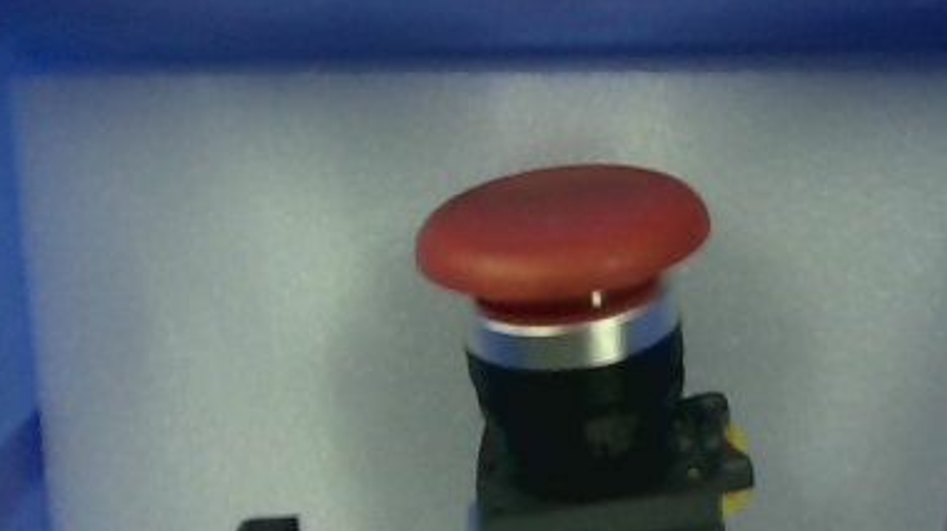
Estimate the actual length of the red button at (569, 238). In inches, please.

around 1.5 inches

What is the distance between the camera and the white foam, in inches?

around 7.1 inches

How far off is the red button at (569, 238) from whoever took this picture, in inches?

around 5.8 inches

